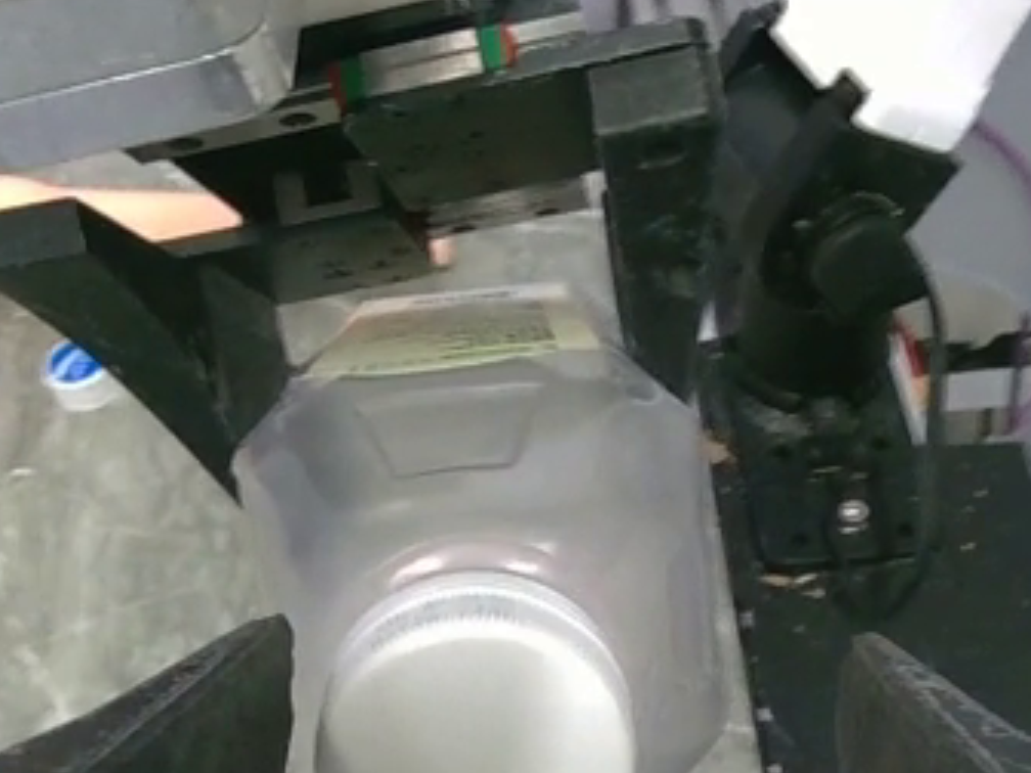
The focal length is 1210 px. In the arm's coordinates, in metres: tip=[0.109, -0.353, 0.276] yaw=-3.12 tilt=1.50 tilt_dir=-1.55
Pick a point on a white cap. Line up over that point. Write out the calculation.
White cap: pixel (477, 746)
Where the gripper would land: (565, 659)
Gap right in the image: about -0.010 m
Gap up in the image: about -0.012 m
Image right, in the arm's axes = (cos(yaw), sin(yaw)) = (cos(-3.12), sin(-3.12)) = (-1.000, -0.022)
Image up, in the arm's axes = (-sin(yaw), cos(yaw)) = (0.022, -1.000)
Move = gap right * image right + gap up * image up = -0.010 * (-1.000, -0.022) + (-0.012) * (0.022, -1.000) = (0.010, 0.012) m
Target = tip + move = (0.109, -0.353) + (0.010, 0.012) = (0.119, -0.341) m
Distance to move = sqrt(0.010^2 + 0.012^2) = 0.016 m
Lined up before moving (within 0.02 m)? 0.016 < 0.02, so yes
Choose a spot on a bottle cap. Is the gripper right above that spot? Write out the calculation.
Bottle cap: pixel (87, 394)
Where the gripper would land: (565, 659)
Gap right in the image: about -0.227 m
Gap up in the image: about 0.258 m
Image right, in the arm's axes = (cos(yaw), sin(yaw)) = (cos(-3.12), sin(-3.12)) = (-1.000, -0.022)
Image up, in the arm's axes = (-sin(yaw), cos(yaw)) = (0.022, -1.000)
Move = gap right * image right + gap up * image up = -0.227 * (-1.000, -0.022) + 0.258 * (0.022, -1.000) = (0.233, -0.253) m
Target = tip + move = (0.109, -0.353) + (0.233, -0.253) = (0.342, -0.606) m
Distance to move = sqrt(0.233^2 + (-0.253)^2) = 0.344 m
Lined up (within 0.02 m)? 0.344 >= 0.02, so no
